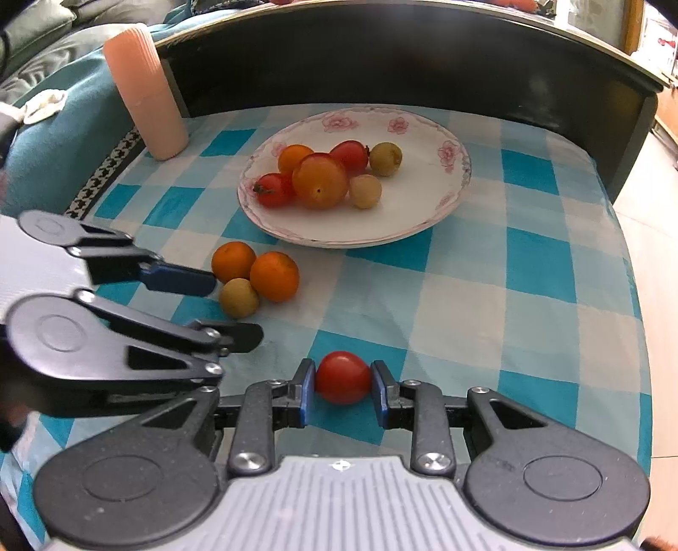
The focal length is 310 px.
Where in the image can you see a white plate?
(440, 203)

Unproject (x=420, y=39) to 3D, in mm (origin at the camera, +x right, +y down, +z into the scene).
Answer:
(81, -256, 231)

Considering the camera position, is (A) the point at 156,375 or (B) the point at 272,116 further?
(B) the point at 272,116

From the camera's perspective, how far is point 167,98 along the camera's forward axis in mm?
284

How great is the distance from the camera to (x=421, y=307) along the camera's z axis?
7.60 inches

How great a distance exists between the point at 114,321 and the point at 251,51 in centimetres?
35.5

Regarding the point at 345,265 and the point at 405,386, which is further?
the point at 345,265

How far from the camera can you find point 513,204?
22.5 centimetres

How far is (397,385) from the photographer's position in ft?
0.350

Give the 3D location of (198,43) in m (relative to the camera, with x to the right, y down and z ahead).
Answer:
(-0.181, -0.325, 0.279)

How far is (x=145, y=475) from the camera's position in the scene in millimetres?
45

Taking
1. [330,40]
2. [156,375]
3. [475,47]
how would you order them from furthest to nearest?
1. [330,40]
2. [475,47]
3. [156,375]

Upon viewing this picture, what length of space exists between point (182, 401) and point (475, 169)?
0.281 meters

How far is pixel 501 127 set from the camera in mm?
275

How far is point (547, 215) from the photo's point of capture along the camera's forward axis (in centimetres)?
21.4

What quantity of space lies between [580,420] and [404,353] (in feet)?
0.396

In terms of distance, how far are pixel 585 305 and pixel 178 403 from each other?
0.777 ft

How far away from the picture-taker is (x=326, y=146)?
27.8 centimetres
